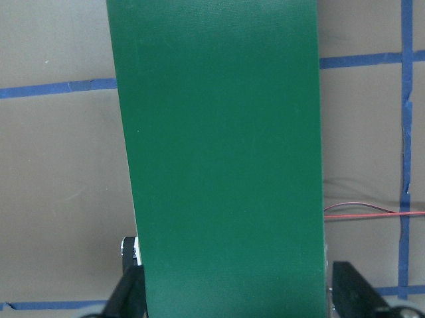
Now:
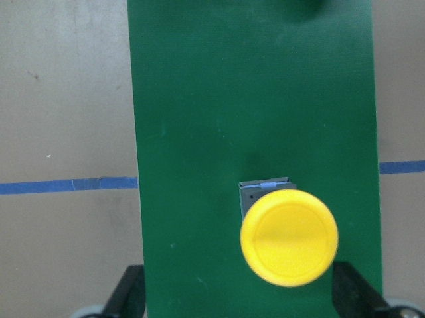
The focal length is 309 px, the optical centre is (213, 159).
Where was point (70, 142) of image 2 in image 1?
[63, 49]
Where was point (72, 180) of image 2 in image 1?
[68, 83]
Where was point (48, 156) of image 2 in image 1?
[46, 61]
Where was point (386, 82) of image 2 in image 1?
out of view
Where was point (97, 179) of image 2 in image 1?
[90, 80]
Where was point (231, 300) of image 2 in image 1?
[196, 160]
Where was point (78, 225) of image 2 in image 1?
[77, 122]
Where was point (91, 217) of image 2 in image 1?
[87, 115]
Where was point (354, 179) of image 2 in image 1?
[298, 54]
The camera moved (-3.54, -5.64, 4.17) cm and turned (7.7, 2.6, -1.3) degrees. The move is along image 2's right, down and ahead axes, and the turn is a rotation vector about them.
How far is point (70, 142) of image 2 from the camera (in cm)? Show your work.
Same point in image 1: (63, 49)
Lens distortion: small
Corrected for the turn = (63, 49) rotated by (-7.7, -2.6, 1.3) degrees = (54, 89)
Shift in y = 89 - 142 = -53 px
Pixels from centre = 89 - 159 = -70 px
Depth = (focal length · move down - pixels from centre · move ahead) / shift = (309 · (-5.64) - (-70) · 4.17) / (-53) = (-1742.76 - (-291.9)) / (-53) = -1450.86 / (-53) = 27.4 cm
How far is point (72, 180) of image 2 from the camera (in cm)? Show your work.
Same point in image 1: (68, 83)
Lens distortion: small
Corrected for the turn = (68, 83) rotated by (-7.7, -2.6, 1.3) degrees = (56, 121)
Shift in y = 121 - 180 = -59 px
Pixels from centre = 121 - 159 = -38 px
Depth = (focal length · move down - pixels from centre · move ahead) / shift = (309 · (-5.64) - (-38) · 4.17) / (-59) = (-1742.76 - (-158.46)) / (-59) = -1584.3 / (-59) = 26.9 cm
